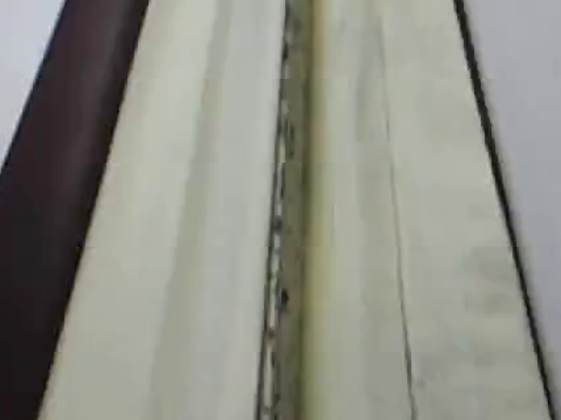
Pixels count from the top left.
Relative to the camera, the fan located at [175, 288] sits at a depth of 0.224 meters.
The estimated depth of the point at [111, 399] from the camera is 0.217 meters.
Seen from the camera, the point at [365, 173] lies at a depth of 0.229 meters.
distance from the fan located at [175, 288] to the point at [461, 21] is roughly 0.078 meters
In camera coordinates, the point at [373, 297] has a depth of 0.222 meters.
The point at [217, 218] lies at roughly 0.227 meters from the camera.
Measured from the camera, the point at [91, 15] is 0.239 meters away.
